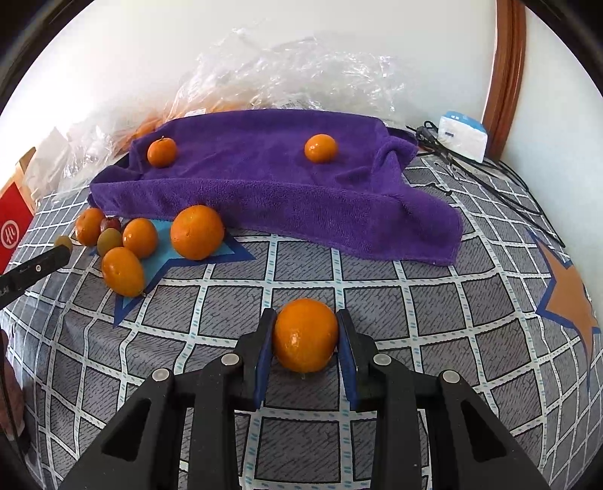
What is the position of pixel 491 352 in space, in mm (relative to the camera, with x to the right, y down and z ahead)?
(114, 59, 100)

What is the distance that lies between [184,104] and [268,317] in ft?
1.436

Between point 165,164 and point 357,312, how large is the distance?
0.272 m

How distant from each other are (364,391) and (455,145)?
0.395 metres

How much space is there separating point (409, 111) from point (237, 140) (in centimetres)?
36.4

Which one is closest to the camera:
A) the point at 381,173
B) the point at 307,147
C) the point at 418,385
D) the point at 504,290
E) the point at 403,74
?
the point at 418,385

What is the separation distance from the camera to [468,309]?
12.2 cm

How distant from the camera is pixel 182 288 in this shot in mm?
136

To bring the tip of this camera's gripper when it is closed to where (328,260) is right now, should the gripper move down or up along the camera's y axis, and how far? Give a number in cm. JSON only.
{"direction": "up", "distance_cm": 3.4}

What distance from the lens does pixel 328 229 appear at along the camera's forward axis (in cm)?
15.2

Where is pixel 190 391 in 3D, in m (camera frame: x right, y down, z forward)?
(-0.040, 0.046, 0.063)

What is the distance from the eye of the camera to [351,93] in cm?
32.0

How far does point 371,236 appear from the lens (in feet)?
0.475

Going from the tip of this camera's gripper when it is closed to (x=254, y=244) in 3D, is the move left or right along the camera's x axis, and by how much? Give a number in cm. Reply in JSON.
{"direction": "left", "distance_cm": 3.7}

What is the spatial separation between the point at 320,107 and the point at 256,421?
368 millimetres

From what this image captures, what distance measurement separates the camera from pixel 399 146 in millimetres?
187

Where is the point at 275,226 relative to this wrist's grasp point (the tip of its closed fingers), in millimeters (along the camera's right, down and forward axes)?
(-22, -58, 32)

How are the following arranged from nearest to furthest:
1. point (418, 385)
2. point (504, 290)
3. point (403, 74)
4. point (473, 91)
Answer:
1. point (418, 385)
2. point (504, 290)
3. point (403, 74)
4. point (473, 91)

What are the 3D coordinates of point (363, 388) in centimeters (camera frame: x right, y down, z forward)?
(1.9, 4.4, 6.7)

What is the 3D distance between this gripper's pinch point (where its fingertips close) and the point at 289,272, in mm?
34

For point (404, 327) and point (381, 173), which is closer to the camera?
point (404, 327)

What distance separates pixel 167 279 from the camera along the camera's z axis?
0.463ft

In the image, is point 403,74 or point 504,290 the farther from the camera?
point 403,74

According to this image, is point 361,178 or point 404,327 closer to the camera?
point 404,327

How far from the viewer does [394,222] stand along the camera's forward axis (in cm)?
14.0

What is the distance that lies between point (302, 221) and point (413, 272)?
8.3 cm

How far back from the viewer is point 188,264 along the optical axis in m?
0.151
